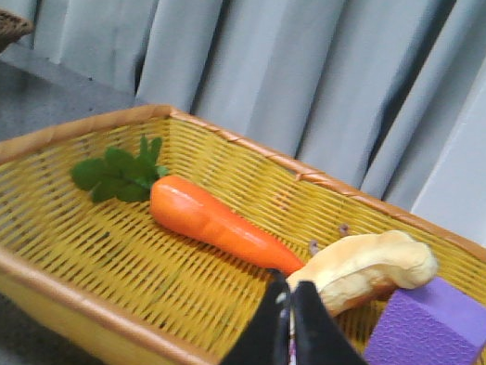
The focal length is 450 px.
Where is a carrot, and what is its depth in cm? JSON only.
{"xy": [182, 205], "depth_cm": 34.5}
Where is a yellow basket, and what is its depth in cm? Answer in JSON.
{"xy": [149, 298], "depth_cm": 28.8}
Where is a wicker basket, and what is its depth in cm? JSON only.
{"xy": [8, 27], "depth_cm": 46.1}
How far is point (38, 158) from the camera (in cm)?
29.1
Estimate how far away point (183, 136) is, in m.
0.444
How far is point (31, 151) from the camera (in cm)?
28.5
